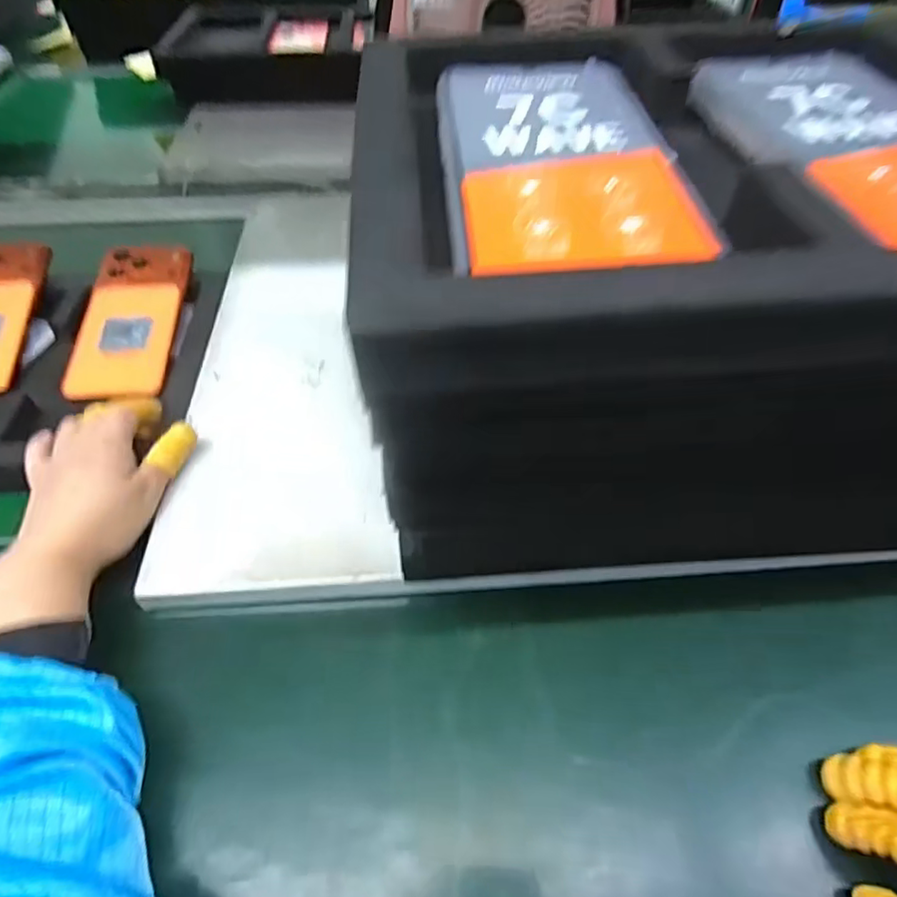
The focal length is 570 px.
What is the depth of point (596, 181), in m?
0.201
